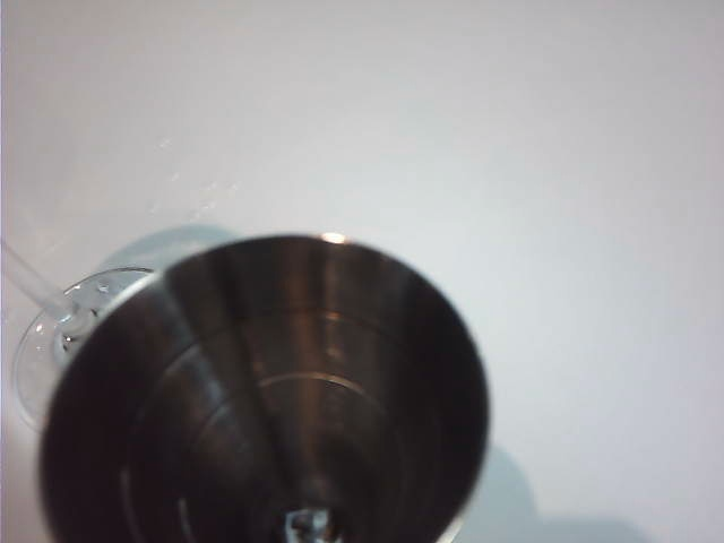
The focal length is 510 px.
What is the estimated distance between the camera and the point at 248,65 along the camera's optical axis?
31.2 centimetres

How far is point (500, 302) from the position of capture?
0.204 m

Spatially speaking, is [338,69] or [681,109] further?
[338,69]

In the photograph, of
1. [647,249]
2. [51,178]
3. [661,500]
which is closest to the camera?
[661,500]

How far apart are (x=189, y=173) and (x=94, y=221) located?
0.165 ft

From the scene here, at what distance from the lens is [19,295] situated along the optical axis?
23.0 cm

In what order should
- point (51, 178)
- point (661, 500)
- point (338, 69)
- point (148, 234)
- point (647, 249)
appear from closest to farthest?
point (661, 500) → point (647, 249) → point (148, 234) → point (51, 178) → point (338, 69)

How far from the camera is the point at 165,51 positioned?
1.080 ft

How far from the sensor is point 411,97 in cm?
28.1

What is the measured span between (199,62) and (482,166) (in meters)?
0.191

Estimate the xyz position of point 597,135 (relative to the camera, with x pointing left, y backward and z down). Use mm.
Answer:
(-111, -250, -65)

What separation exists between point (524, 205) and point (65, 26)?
13.43 inches

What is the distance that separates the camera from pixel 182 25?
0.345m

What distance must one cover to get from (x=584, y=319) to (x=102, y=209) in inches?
8.92

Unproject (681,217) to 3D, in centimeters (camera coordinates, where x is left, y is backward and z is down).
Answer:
(-13.2, -21.8, -2.2)

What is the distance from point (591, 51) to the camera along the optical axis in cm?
28.7

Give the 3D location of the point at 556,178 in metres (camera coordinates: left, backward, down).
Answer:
(-0.086, -0.238, -0.042)

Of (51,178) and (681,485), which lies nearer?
(681,485)

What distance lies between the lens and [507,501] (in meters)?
0.163

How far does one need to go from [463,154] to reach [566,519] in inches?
6.44

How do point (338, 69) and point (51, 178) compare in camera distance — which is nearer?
point (51, 178)

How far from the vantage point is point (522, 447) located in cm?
17.2

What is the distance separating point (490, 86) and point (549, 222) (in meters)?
0.097
